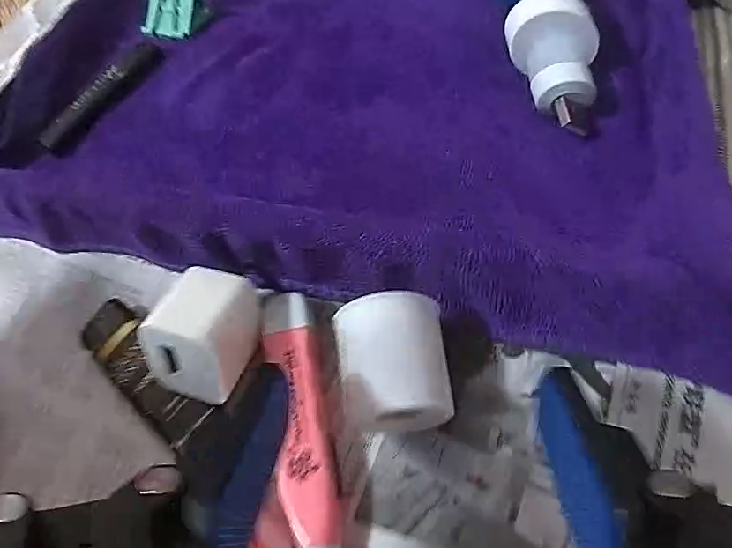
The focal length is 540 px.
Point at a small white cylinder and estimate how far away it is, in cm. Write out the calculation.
Location: (394, 362)
Edges: (383, 293), (403, 432)
Size in pixels = √((403 − 383)² + (432 − 293)²) = 140 px
True size ≈ 3.6 cm
Distance from the camera = focal length × true size ÷ size in pixels = 540 × 3.6 ÷ 140 = 13.9 cm
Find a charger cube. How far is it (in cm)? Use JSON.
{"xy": [202, 344], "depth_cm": 13.4}
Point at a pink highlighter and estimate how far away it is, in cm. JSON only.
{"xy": [306, 433], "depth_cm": 13.8}
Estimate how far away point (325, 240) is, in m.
0.144
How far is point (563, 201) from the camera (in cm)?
17.6
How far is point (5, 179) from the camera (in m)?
0.184
